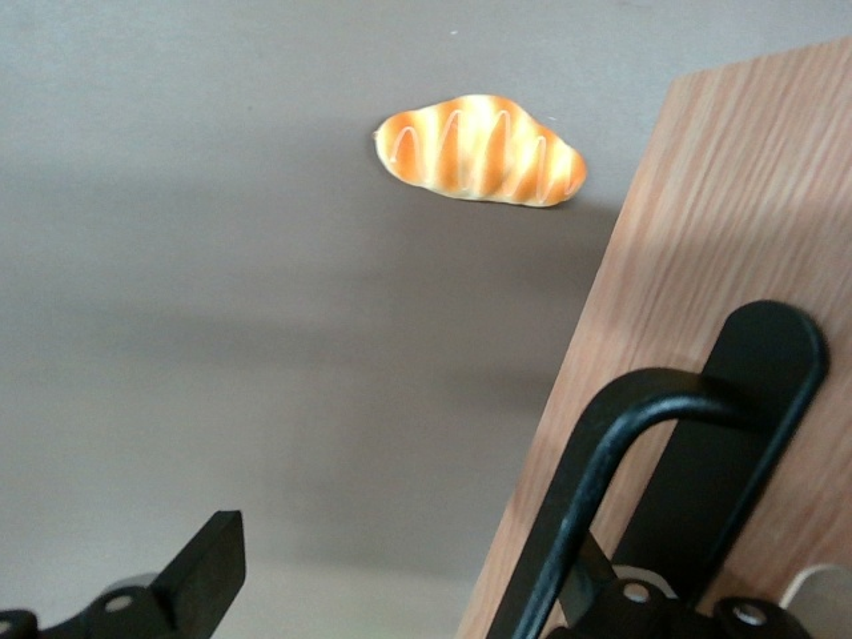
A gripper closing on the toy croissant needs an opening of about 0.061 m.
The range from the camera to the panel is 0.156 m.
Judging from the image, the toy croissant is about 0.132 m long.
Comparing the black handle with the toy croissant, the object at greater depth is the toy croissant.
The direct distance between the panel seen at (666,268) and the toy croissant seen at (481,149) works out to 0.178 m.
